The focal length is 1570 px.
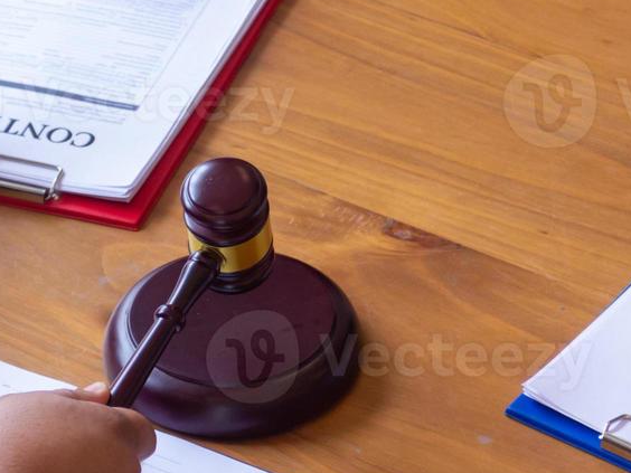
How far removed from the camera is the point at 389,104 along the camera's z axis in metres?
1.12

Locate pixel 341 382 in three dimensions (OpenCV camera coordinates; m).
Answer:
(0.02, 0.09, 0.93)

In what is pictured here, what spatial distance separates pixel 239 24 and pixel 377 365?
1.10 ft

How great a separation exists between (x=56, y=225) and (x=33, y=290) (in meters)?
0.06

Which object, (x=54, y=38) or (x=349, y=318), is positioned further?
(x=54, y=38)

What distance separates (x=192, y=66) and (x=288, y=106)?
3.1 inches

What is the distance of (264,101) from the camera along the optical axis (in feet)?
3.70

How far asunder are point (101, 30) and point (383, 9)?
0.70ft

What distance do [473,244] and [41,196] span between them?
29cm

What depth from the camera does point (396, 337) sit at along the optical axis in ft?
3.17

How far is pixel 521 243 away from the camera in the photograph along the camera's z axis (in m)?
1.02

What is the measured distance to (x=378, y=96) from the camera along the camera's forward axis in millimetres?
1122

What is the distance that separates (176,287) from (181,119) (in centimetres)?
22

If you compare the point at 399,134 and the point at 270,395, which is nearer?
the point at 270,395

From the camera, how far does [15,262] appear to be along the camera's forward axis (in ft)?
3.36

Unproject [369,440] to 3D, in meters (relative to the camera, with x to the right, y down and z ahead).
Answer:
(0.03, 0.12, 0.91)

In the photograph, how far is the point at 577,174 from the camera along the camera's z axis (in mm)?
1060

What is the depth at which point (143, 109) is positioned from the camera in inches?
43.6

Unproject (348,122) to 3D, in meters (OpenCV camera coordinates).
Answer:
(0.02, -0.08, 1.11)

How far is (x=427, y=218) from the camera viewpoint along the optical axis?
1.03 metres
